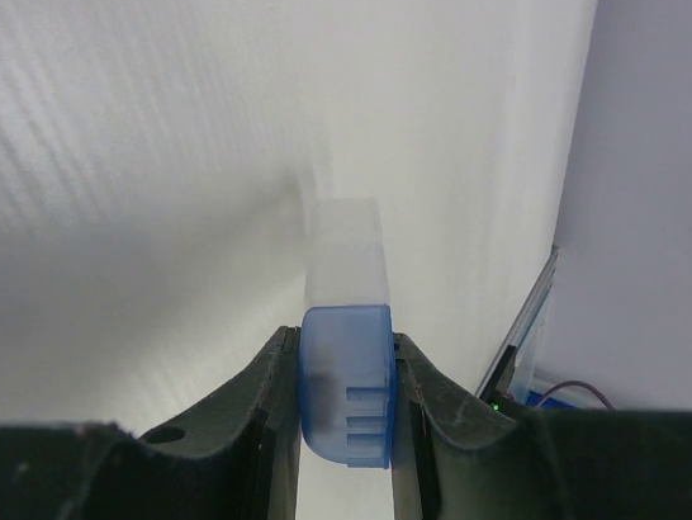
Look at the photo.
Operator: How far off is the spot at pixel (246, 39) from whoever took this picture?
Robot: I'd say 144 millimetres.
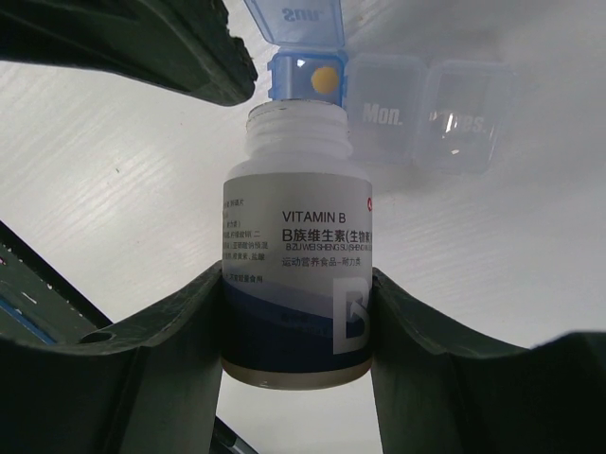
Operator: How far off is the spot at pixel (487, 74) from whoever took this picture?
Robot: I'd say 122 millimetres.
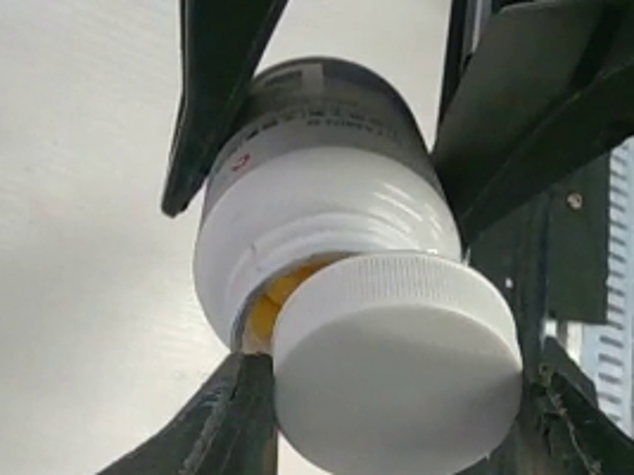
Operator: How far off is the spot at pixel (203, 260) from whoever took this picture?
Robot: I'd say 173 millimetres.
